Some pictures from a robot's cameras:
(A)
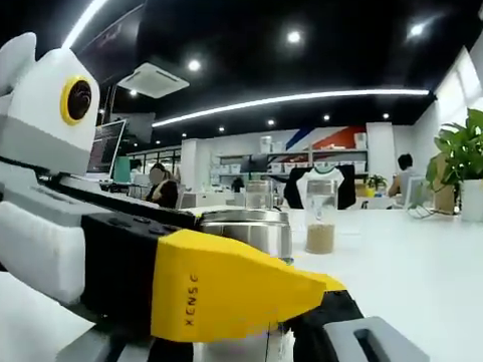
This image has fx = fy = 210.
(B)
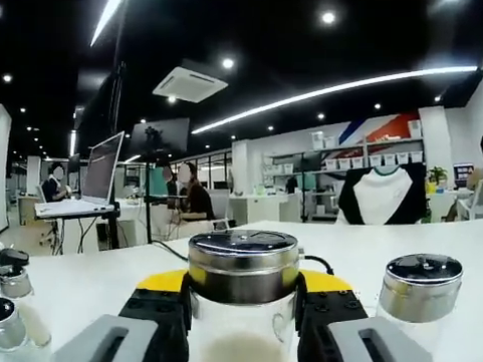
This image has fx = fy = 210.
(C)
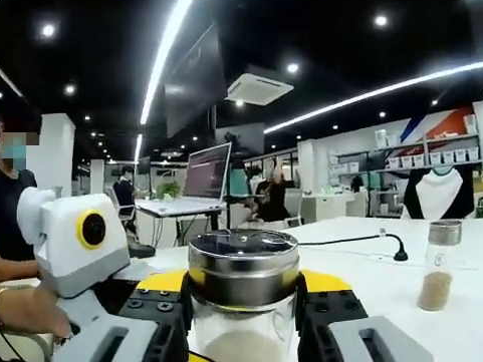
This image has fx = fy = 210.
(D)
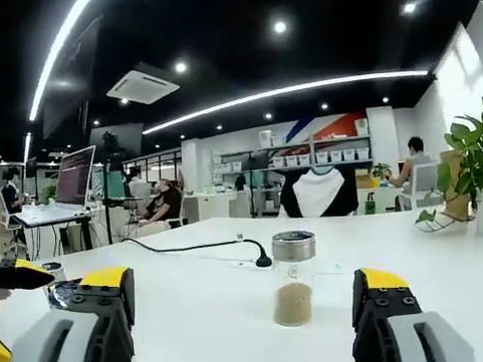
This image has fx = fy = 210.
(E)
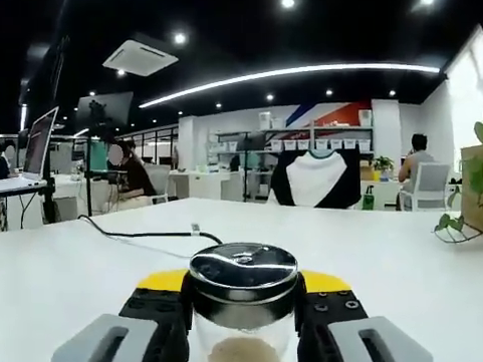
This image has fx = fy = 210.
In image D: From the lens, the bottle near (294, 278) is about 0.23 m away.
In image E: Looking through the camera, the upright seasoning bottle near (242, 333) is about 0.08 m away.
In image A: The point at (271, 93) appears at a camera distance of 4.14 m.
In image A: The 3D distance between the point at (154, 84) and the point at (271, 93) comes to 2.36 m.
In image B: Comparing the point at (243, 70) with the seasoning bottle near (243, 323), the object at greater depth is the point at (243, 70).
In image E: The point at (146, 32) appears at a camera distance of 2.26 m.
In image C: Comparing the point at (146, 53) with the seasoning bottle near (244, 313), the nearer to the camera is the seasoning bottle near (244, 313).
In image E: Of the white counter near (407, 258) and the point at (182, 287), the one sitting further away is the white counter near (407, 258).
